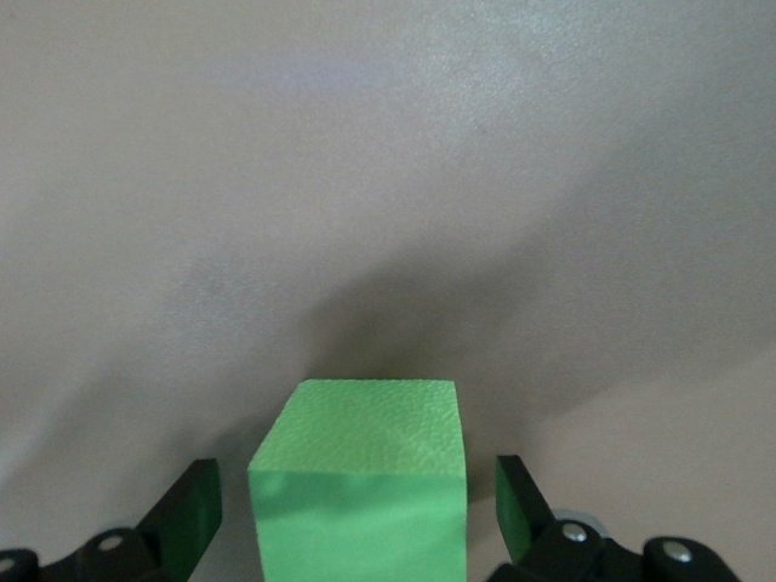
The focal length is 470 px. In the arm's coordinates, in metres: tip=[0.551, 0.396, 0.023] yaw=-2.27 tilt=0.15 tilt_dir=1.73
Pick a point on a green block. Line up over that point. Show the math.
Green block: pixel (357, 473)
Going straight down, the gripper lands at: (360, 463)
Gap right in the picture ~ 0.005 m
Gap up in the picture ~ 0.020 m (measured parallel to the ground, though from here the point appears below the landing spot)
Picture right, in the arm's axes = (cos(yaw), sin(yaw)) = (cos(-2.27), sin(-2.27)) = (-0.644, -0.765)
Picture up, in the arm's axes = (-sin(yaw), cos(yaw)) = (0.765, -0.644)
Move = gap right * picture right + gap up * picture up = 0.005 * (-0.644, -0.765) + 0.020 * (0.765, -0.644) = (0.012, -0.017) m
New position = tip + move = (0.551, 0.396) + (0.012, -0.017) = (0.563, 0.379) m
Distance to move = sqrt(0.012**2 + (-0.017)**2) = 0.021 m
Lined up before moving (within 0.02 m)? 0.021 >= 0.02, so no
